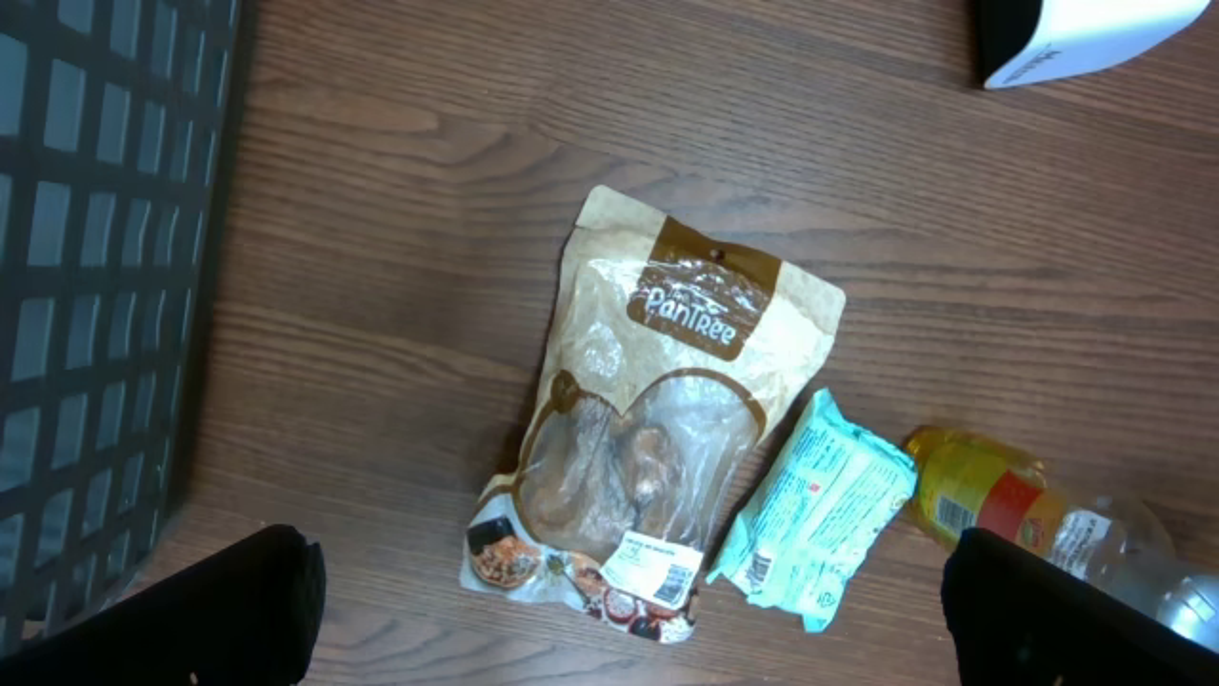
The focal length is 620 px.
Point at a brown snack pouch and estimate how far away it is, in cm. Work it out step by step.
Position in the image: (696, 322)
Edges: (571, 605), (720, 242)
Size in pixels = sqrt((720 - 571)^2 + (605 - 242)^2) = 392 px
Physical size ≈ 21.3 cm
Distance from the camera = focal length * physical size / size in pixels = 620 * 21.3 / 392 = 33.7 cm
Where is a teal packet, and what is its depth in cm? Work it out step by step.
Position in the image: (835, 488)
Edges: (761, 605), (870, 433)
Size in pixels = sqrt((870 - 761)^2 + (605 - 433)^2) = 204 px
Physical size ≈ 11.5 cm
Distance from the camera = focal length * physical size / size in pixels = 620 * 11.5 / 204 = 35.0 cm
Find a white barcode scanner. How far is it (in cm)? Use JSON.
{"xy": [1052, 39], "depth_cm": 29.3}
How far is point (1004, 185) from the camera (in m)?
0.356
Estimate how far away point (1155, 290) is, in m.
0.369
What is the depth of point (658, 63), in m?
0.335
